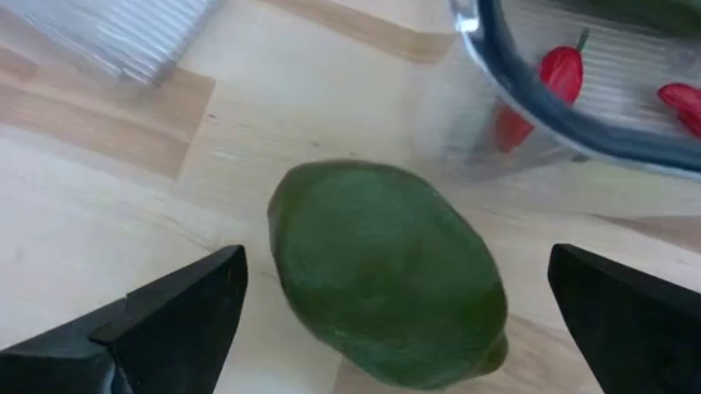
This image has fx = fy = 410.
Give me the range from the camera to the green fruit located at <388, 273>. Approximately 10.0 centimetres.
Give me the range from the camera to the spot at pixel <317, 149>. Approximately 14.8 centimetres.
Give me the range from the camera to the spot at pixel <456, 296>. Approximately 10.0 centimetres.
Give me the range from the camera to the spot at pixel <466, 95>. Approximately 15.2 centimetres.
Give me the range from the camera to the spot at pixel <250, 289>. Approximately 14.1 centimetres.
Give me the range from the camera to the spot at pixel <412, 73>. Approximately 15.3 centimetres.
